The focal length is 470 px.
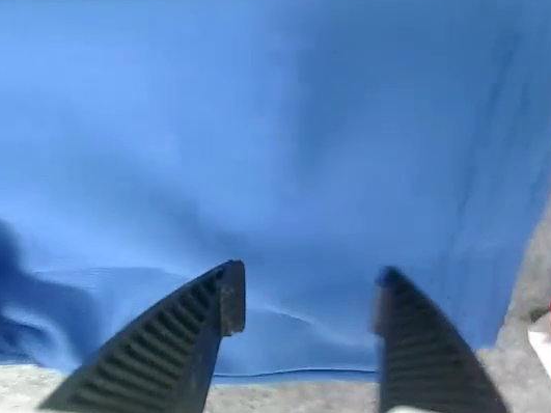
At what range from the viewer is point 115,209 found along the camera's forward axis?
166 millimetres

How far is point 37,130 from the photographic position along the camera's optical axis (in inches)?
6.03

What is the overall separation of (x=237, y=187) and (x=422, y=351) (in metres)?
0.09

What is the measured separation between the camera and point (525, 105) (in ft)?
0.47

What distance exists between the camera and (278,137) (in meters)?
0.15

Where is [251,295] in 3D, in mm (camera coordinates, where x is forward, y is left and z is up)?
(183, 9, -35)

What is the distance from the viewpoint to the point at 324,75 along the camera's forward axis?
0.14m

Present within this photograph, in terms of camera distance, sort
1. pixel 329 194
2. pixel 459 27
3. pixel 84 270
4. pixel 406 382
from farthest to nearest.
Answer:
1. pixel 84 270
2. pixel 329 194
3. pixel 459 27
4. pixel 406 382

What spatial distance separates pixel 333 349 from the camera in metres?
0.19

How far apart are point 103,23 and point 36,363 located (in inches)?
5.45

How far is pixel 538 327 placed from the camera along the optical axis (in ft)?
0.58

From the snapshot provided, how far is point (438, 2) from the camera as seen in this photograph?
131 mm

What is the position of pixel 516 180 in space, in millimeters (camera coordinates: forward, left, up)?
(154, -79, 9)

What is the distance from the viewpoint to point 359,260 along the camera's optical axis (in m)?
0.17

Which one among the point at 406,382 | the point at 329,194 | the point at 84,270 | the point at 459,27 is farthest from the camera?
the point at 84,270

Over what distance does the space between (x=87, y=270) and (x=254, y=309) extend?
0.218 feet

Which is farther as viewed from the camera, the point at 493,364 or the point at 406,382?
the point at 493,364

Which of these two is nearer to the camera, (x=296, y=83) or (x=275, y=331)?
(x=296, y=83)

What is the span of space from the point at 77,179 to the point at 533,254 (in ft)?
0.53

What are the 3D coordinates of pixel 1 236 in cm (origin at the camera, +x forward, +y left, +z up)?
(17.4, 10.1, -1.1)

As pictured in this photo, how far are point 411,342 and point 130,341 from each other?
0.190 feet

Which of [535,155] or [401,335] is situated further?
[535,155]

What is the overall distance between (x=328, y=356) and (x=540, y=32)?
139mm
